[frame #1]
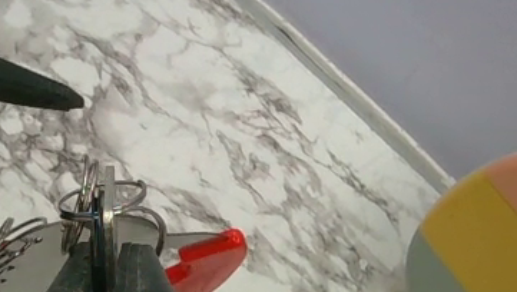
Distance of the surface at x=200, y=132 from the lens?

0.635 m

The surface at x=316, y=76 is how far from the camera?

0.752 m

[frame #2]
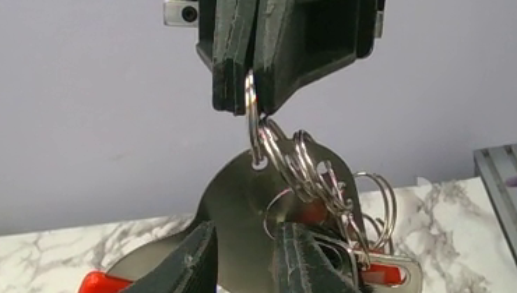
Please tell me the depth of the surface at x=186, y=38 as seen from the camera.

0.773 m

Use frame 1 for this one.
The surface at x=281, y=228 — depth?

0.598 m

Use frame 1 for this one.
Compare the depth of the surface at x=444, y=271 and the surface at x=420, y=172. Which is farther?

the surface at x=420, y=172

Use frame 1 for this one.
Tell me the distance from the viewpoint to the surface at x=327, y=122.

0.709 m

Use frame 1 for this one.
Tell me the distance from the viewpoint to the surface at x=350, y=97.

0.749 m

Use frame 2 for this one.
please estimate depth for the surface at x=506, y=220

0.644 m

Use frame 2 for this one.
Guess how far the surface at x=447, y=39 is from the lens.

0.728 m

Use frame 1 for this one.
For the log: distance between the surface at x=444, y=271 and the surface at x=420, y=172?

0.211 m

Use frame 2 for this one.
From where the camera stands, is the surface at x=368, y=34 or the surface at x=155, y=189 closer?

the surface at x=368, y=34

